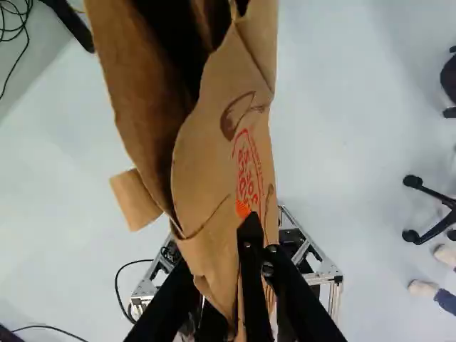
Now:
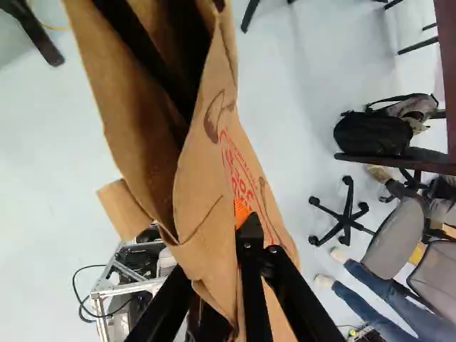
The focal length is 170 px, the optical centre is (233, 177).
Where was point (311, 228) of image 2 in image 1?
[406, 220]
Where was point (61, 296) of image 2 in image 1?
[128, 283]
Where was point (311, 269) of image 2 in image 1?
[404, 274]
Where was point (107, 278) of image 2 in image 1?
[151, 278]
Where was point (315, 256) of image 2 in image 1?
[412, 257]
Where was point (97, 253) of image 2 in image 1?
[155, 243]
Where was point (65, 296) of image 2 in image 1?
[132, 283]
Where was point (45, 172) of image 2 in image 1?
[101, 164]
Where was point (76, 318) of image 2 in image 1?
hidden
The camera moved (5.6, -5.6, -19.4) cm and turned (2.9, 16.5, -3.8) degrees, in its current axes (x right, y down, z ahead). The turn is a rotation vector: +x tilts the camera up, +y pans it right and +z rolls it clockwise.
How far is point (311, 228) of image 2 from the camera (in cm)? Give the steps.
In image 1: (406, 220)
Lens distortion: too large to triangulate
Depth by eye ≈ 152.7 cm
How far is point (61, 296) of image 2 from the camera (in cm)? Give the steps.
In image 1: (128, 283)
Lens distortion: too large to triangulate
Depth by eye ≈ 101.7 cm
